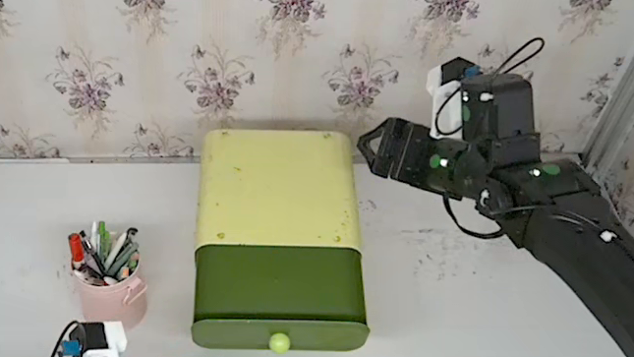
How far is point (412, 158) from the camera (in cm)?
78.0
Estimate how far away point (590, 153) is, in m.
1.26
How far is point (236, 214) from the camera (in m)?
0.88
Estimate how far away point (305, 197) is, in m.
0.88
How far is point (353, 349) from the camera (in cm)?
82.9
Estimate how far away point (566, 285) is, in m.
0.60
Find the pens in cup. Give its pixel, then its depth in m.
(97, 254), 0.984 m
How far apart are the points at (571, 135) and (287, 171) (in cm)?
63.7
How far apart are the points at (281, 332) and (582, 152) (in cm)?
78.1
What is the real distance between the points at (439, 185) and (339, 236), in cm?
13.5
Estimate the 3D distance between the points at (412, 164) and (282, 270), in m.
0.20
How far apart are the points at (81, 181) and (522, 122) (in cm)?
78.9
